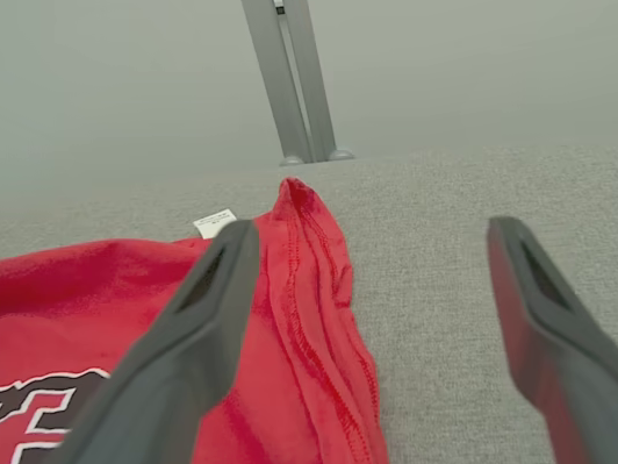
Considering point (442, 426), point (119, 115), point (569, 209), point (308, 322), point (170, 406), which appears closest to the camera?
point (170, 406)

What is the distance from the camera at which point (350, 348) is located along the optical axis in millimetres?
251

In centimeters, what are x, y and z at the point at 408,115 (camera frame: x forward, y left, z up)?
(72.4, -12.9, 14.9)

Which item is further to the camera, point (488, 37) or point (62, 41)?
point (62, 41)

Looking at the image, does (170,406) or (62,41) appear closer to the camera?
(170,406)

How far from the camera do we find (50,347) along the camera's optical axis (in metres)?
0.291

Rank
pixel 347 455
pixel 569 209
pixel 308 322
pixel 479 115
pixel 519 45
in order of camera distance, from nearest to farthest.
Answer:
pixel 347 455
pixel 308 322
pixel 569 209
pixel 519 45
pixel 479 115

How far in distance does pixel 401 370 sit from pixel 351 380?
0.107ft

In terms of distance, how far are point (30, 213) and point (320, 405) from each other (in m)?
0.368

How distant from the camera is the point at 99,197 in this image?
1.623 feet

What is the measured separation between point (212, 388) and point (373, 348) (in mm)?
189

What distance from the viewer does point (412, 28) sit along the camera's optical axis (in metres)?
0.663

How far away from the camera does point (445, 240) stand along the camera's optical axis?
32.6 centimetres

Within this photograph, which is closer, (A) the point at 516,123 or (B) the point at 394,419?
(B) the point at 394,419

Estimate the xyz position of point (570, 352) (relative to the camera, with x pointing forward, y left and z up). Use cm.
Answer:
(7.7, -3.6, -1.6)

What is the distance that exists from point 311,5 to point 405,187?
0.375 meters

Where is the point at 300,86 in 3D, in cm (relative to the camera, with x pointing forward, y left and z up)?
(73.5, 1.0, 18.8)

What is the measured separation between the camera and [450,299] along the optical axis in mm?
284

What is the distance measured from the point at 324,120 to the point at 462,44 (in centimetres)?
20.1

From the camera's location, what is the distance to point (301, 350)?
0.248 m

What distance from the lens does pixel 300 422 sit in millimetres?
218

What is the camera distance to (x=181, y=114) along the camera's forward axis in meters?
0.786

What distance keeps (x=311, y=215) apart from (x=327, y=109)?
1.319 ft
